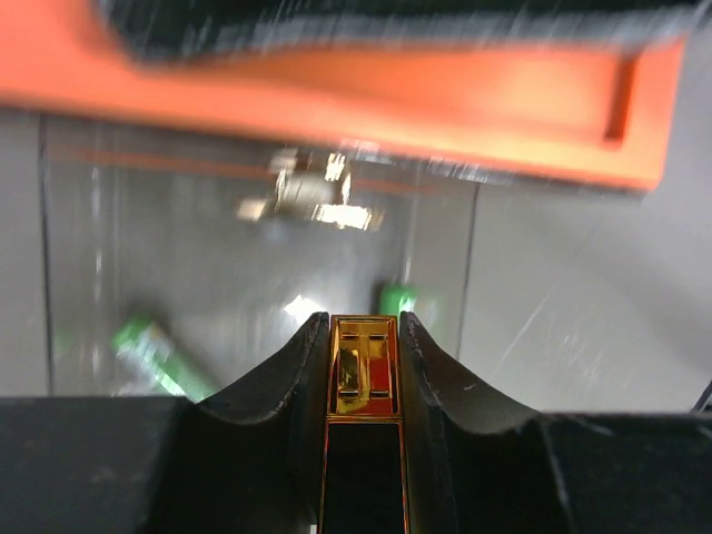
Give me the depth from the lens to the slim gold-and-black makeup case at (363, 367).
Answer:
around 4.8 in
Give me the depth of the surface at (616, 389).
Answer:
around 12.4 in
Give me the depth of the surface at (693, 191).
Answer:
around 12.3 in
